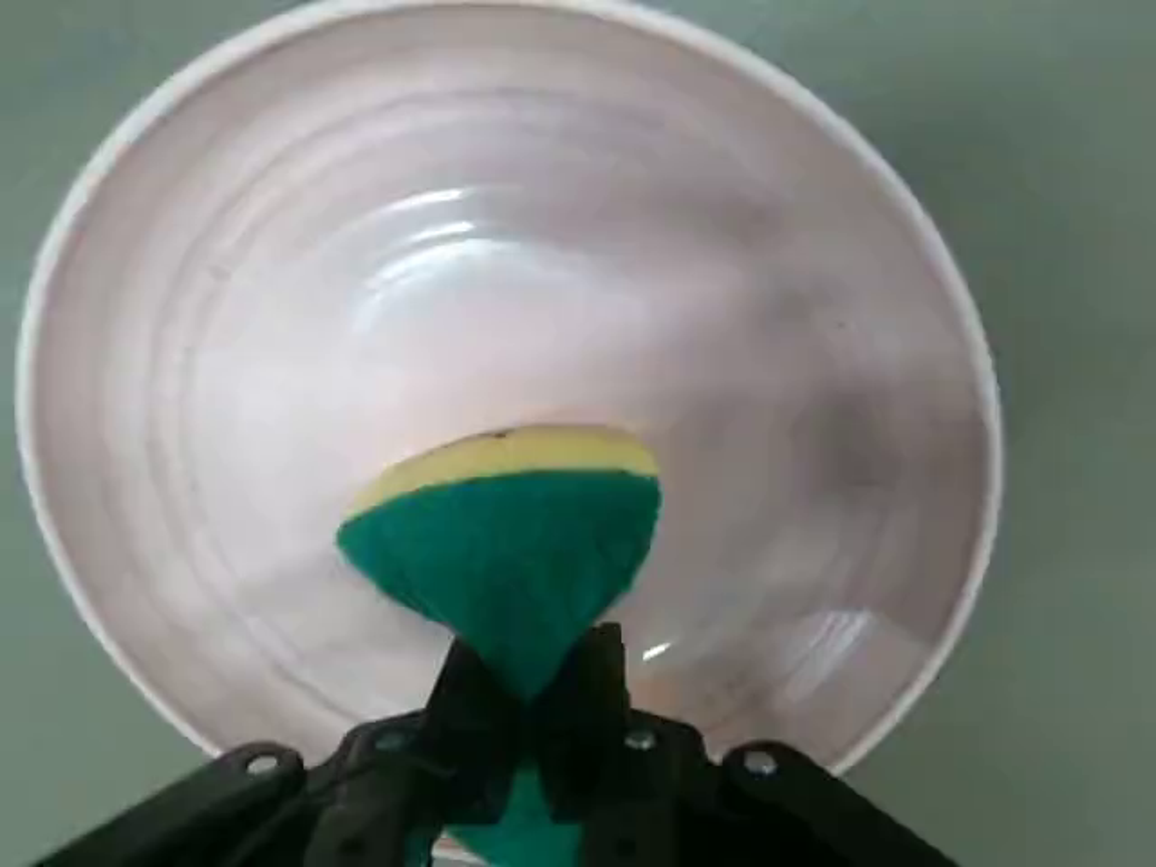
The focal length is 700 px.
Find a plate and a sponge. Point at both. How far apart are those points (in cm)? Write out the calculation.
Plate: at (394, 230), depth ≈ 14.4 cm
Sponge: at (508, 533), depth ≈ 13.9 cm
Offset in the image plane ≈ 6.6 cm
Depth offset = 14.4 − 13.9 = 0.5 cm
Total distance = √(offset in the image plane² + depth offset²) = √(6.6² + 0.5²) = 6.6 cm
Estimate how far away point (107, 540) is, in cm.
16.0
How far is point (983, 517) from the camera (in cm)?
13.6
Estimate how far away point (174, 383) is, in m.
0.155
